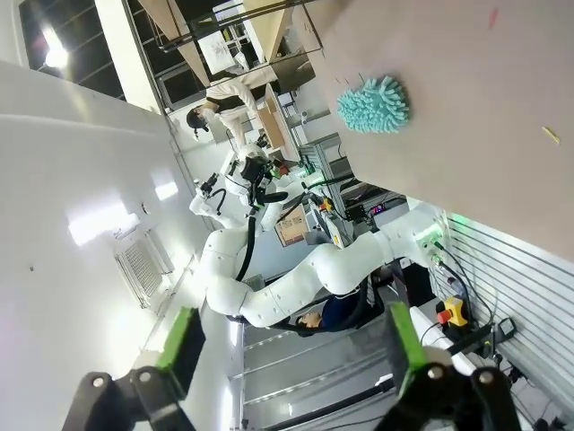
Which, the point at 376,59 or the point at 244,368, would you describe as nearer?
the point at 376,59

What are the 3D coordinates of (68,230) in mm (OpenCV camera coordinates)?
(-1633, 57, 2042)

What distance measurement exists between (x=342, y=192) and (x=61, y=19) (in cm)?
501.8

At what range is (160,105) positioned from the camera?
5.068 meters

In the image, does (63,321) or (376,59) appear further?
(63,321)

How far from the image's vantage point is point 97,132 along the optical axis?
116.28 inches

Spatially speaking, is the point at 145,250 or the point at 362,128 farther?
the point at 145,250

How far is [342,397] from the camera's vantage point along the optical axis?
3337 mm

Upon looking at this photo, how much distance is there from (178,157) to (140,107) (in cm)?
126.0

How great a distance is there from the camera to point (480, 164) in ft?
1.330

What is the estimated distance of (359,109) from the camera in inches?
26.21

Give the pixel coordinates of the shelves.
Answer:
(237, 39)

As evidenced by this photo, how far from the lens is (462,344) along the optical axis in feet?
1.886

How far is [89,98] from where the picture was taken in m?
2.943

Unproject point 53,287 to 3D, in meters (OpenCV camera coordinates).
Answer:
(-1.502, 0.418, 1.673)

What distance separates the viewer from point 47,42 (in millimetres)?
2936

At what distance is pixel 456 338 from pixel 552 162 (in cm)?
78.3

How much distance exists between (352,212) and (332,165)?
0.383 m
